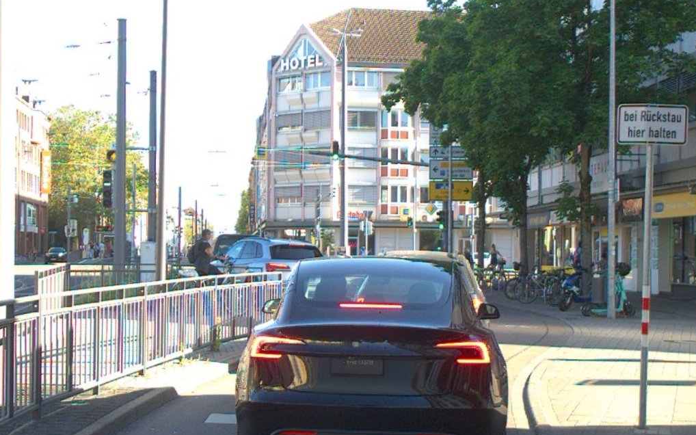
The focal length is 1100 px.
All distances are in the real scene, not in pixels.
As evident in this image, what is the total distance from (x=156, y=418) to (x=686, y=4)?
2221cm

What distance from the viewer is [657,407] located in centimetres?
1072

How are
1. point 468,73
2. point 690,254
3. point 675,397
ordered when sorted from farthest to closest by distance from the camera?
1. point 690,254
2. point 468,73
3. point 675,397

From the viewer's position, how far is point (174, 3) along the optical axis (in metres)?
13.0

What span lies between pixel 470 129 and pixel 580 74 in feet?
21.5

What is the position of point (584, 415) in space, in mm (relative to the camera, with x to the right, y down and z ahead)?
(2170, 1734, 10209)

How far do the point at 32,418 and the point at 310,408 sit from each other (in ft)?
9.95

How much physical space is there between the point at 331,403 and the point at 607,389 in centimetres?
609

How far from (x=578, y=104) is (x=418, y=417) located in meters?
23.6

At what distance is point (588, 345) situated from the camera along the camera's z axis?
1751cm

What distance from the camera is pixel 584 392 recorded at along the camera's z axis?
1173cm

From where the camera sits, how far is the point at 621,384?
12.6m

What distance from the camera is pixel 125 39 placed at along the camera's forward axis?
1015 inches

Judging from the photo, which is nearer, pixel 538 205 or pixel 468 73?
pixel 468 73

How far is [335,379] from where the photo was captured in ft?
22.4

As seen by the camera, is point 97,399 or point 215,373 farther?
point 215,373

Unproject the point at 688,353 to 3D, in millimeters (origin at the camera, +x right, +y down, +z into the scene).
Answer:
(5026, 1924, 16487)

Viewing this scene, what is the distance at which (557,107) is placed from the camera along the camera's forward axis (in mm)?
28279

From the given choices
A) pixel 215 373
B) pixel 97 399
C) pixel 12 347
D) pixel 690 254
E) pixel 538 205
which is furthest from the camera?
pixel 538 205

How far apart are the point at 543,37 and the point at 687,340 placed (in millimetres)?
10696

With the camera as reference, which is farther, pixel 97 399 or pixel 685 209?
pixel 685 209

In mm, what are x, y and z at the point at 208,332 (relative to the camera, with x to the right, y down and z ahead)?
(-1770, 1385, 13912)

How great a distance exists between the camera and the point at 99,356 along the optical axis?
10.1 metres
